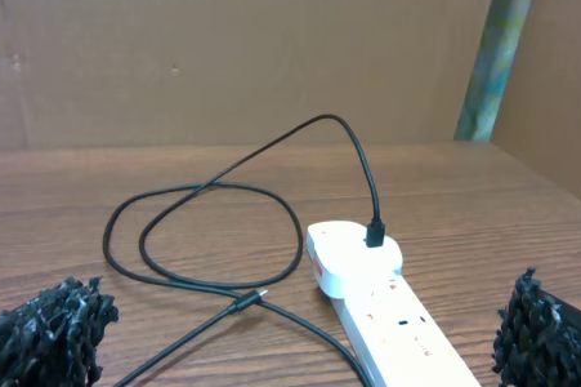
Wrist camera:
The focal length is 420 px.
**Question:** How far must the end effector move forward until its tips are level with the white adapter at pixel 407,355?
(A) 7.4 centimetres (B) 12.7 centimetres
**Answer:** (B)

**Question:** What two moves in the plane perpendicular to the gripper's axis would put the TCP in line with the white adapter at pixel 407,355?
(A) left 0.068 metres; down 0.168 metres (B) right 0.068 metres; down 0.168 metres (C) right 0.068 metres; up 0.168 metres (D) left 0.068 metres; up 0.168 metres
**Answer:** (B)

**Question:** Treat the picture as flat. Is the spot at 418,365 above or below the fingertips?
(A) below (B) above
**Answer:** (A)

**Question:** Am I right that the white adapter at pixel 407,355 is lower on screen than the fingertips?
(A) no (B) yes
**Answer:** (B)

